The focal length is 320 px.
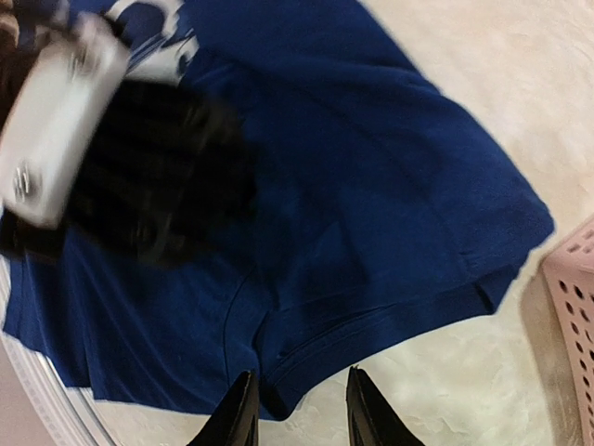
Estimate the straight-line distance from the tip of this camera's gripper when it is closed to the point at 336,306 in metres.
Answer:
0.081

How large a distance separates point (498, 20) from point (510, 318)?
200 mm

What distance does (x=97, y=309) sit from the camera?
198 mm

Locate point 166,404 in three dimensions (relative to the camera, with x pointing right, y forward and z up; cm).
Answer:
(-9.5, 18.9, -13.2)

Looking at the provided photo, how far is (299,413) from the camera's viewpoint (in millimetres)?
179

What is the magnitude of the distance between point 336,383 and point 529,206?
0.489 feet

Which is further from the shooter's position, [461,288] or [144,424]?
[144,424]

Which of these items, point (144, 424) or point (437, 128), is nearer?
point (437, 128)

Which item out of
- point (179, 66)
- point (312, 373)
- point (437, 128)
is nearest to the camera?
point (437, 128)

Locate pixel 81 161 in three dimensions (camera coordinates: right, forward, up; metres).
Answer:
(-0.038, 0.046, 0.011)

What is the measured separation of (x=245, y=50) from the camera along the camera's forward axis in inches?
7.17

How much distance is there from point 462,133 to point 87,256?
263mm

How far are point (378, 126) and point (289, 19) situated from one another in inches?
3.89

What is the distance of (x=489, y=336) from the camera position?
6.28 inches

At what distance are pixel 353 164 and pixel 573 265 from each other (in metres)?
0.133

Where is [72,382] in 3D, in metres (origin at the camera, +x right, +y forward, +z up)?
(-0.187, 0.193, -0.133)

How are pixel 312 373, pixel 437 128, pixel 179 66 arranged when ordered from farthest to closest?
pixel 179 66 > pixel 312 373 > pixel 437 128

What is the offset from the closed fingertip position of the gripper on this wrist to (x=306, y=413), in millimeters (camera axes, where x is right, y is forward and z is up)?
(4, 85, -70)

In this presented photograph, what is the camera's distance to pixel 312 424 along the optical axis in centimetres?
17.7

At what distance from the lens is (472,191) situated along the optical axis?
14.3 cm

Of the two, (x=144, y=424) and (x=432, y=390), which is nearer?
(x=432, y=390)

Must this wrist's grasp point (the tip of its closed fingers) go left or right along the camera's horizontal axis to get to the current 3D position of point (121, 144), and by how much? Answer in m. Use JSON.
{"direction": "left", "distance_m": 0.032}

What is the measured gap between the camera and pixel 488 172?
0.139m

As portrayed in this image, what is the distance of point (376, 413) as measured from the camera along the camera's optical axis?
65mm

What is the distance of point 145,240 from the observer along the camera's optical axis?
0.164 feet

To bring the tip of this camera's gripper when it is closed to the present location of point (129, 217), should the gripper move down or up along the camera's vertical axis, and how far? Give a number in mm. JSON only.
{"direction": "up", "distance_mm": 53}

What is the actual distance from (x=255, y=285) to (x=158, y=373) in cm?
10.1
